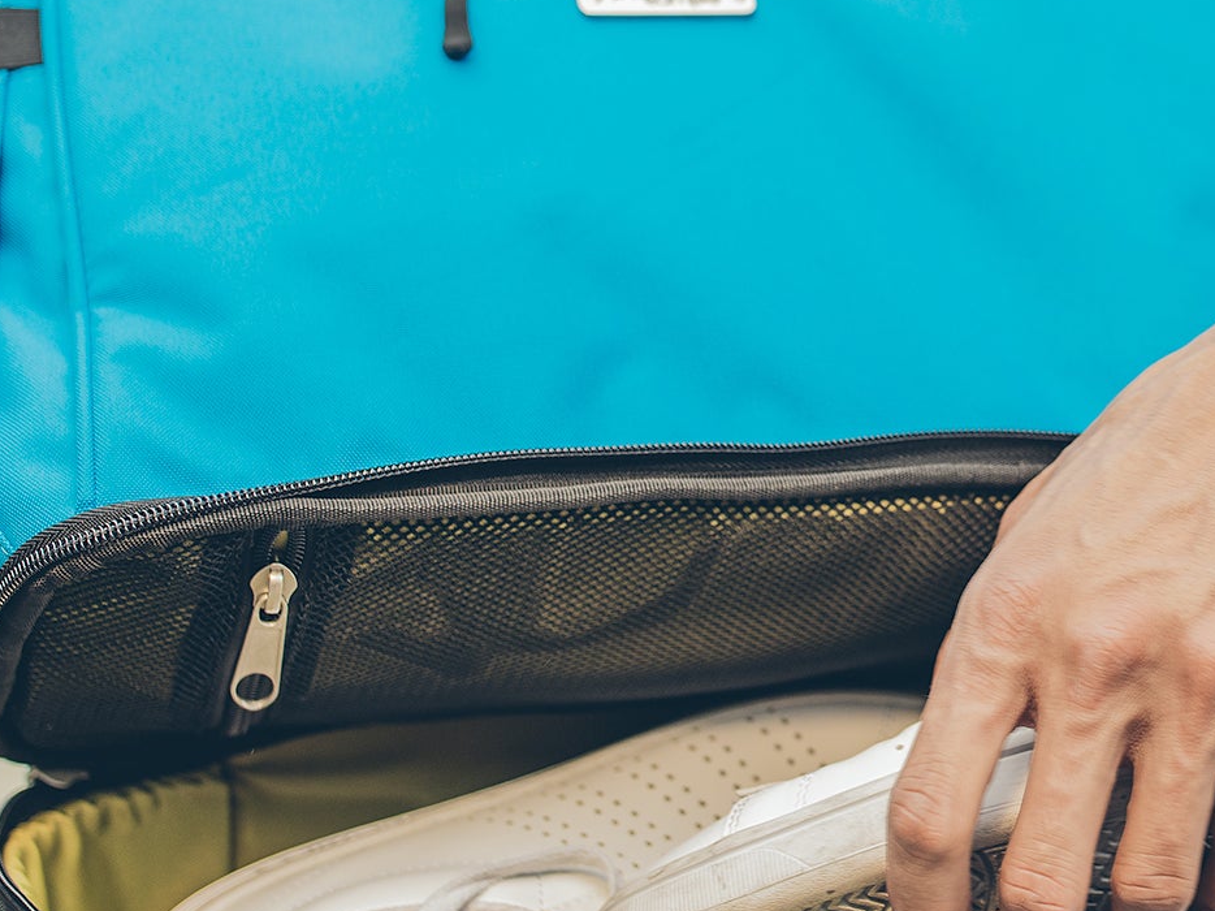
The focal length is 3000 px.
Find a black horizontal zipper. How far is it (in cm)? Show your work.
Position in the image: (506, 483)
Opposite edges: (9, 562), (1063, 440)
Apparent size = √((1063 - 9)² + (562 - 440)²) = 1061 px
Real size ≈ 26.5 cm
Distance from the camera = focal length · real size / apparent size = 3000 · 26.5 / 1061 = 74.9 cm
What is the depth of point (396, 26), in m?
0.820
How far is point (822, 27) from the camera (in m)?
0.856
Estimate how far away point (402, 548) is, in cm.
74.5
